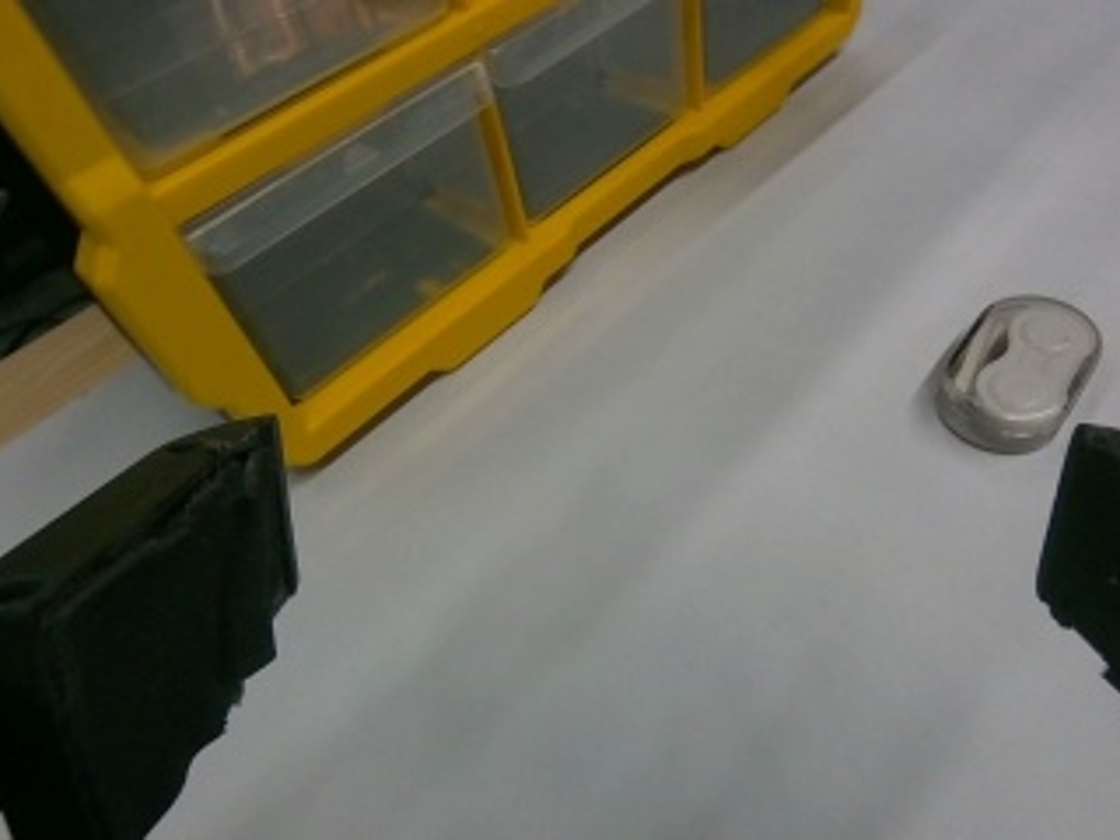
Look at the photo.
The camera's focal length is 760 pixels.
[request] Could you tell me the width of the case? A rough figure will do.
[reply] 0.04 metres
